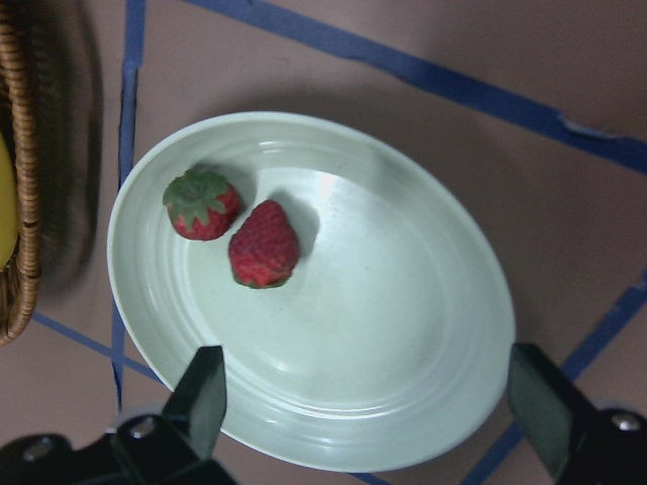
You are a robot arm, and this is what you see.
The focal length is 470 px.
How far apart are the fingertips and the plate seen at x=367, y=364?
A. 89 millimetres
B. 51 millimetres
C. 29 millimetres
A

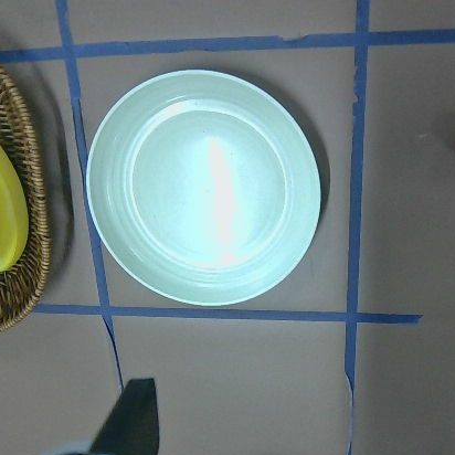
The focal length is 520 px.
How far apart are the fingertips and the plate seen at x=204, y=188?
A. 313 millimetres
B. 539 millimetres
A

